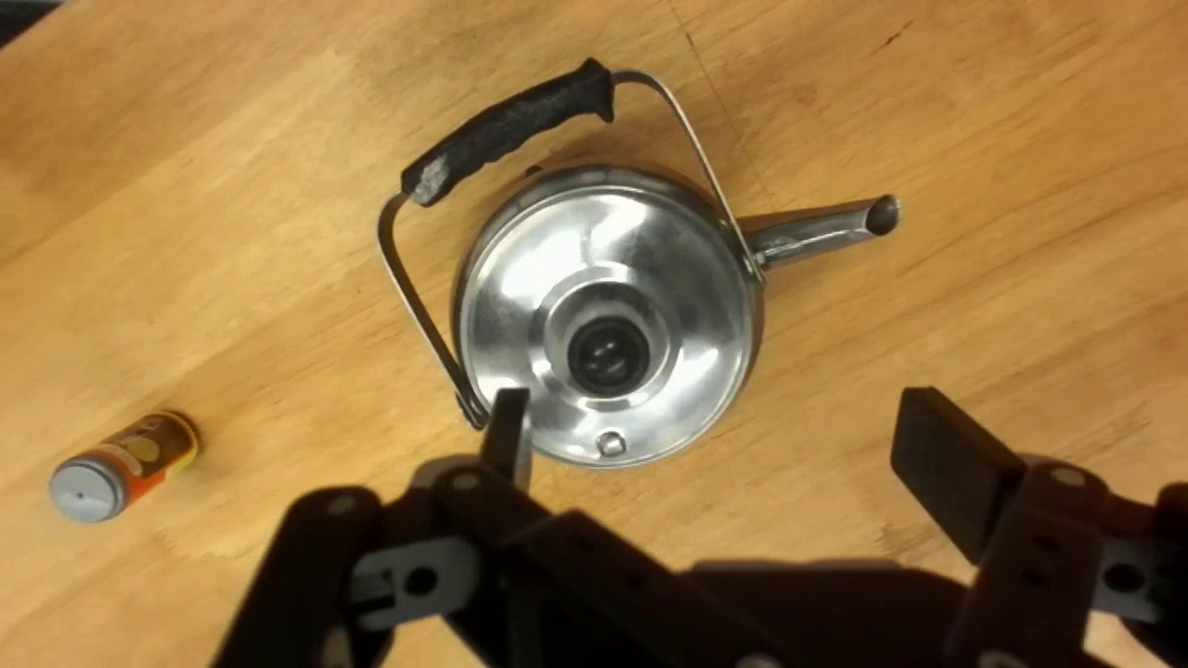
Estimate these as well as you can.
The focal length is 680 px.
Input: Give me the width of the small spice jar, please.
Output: 0.027 m.
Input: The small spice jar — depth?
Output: 0.270 m.
